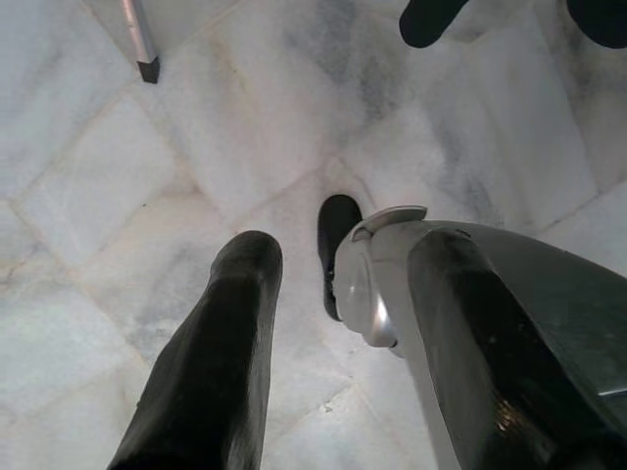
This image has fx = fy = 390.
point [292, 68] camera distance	0.594 m
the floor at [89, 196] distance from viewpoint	0.609 m
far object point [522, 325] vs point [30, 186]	point [30, 186]
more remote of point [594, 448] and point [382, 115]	point [382, 115]
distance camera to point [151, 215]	0.612 m
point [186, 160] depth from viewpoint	0.604 m
